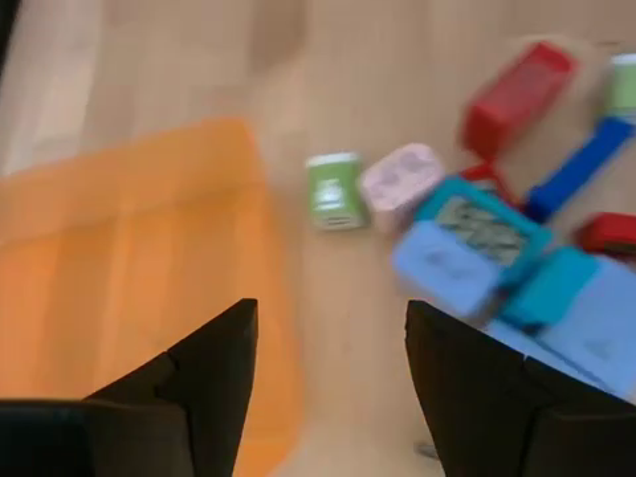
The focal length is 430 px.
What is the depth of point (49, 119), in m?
0.367
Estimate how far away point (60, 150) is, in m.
0.353
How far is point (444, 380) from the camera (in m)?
0.084
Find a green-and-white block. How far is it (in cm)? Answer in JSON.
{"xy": [333, 190], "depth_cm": 25.3}
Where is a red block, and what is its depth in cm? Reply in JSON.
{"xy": [518, 100], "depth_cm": 23.8}
